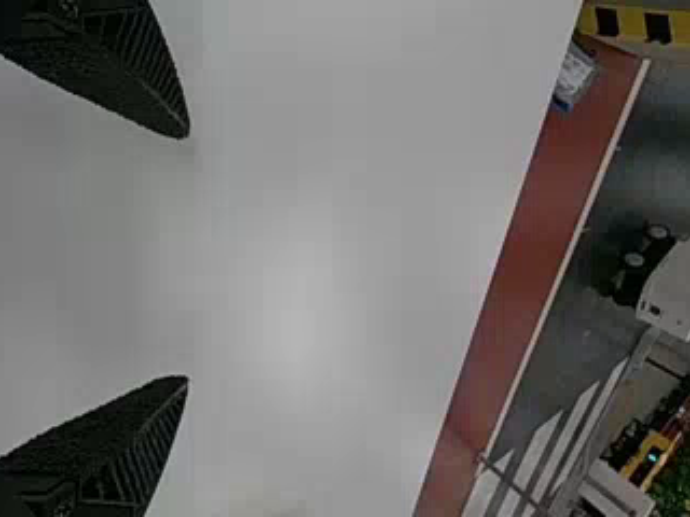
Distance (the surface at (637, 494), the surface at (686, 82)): 5.79 m
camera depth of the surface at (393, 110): 0.29 m
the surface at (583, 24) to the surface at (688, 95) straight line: 1.95 m
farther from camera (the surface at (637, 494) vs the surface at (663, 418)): The surface at (663, 418)
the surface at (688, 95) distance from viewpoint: 3.08 m
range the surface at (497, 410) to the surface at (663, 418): 7.87 m
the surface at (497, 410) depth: 3.17 m
